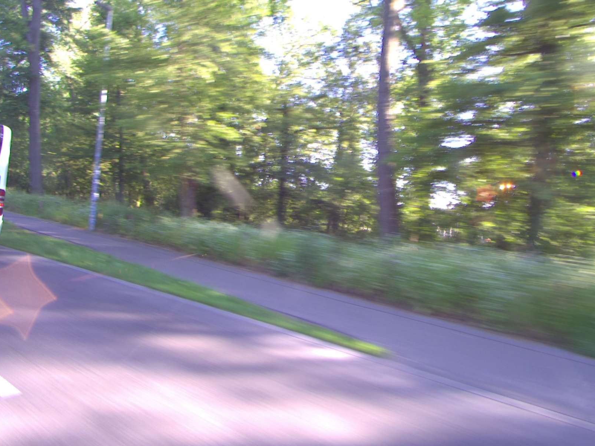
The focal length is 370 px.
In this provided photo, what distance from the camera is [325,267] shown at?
8652mm

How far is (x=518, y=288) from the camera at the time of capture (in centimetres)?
683

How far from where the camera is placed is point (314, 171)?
15359 millimetres

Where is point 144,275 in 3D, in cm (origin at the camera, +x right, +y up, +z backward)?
(-317, -106, -773)

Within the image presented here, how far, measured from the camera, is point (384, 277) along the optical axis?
25.0 feet

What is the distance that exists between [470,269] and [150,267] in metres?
7.23

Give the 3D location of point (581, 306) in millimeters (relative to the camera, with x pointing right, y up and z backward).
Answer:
(4616, -1301, -5746)

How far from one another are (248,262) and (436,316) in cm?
517

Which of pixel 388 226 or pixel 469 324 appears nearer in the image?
pixel 469 324

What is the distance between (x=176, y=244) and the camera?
12.1 meters

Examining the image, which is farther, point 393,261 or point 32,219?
point 32,219

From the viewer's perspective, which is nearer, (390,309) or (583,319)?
(583,319)

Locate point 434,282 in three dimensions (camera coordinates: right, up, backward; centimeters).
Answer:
(275, -114, -719)

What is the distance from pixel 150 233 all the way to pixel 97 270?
505 cm

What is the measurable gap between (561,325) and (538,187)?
4512 mm

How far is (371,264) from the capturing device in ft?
26.1

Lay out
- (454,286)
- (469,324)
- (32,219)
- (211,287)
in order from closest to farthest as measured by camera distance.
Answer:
1. (469,324)
2. (454,286)
3. (211,287)
4. (32,219)

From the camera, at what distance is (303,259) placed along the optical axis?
881 cm

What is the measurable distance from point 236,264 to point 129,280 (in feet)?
10.9

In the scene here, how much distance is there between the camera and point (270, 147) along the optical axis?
17.6 m

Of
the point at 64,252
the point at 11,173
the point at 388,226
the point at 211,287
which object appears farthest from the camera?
the point at 388,226

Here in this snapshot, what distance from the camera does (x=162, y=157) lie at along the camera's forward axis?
14.4 meters

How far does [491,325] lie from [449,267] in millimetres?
1389
